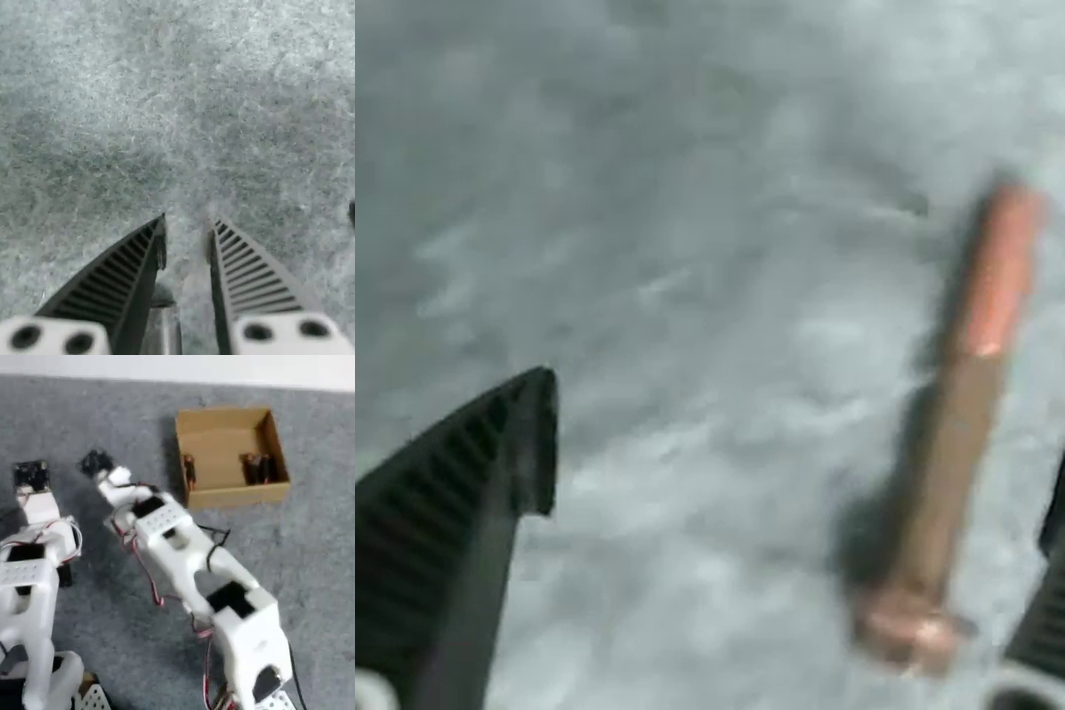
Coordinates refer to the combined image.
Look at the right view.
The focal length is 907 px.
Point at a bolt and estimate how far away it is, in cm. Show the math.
Pixel: (953, 438)
Edge pixels: (896, 666), (1040, 213)
Size in pixels = √((1040 − 896)² + (666 − 213)²) = 475 px
Real size ≈ 7.7 cm
Distance from the camera = focal length × real size / size in pixels = 907 × 7.7 / 475 = 14.7 cm
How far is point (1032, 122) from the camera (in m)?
0.157
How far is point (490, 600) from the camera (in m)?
0.101
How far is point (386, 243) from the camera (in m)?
0.145
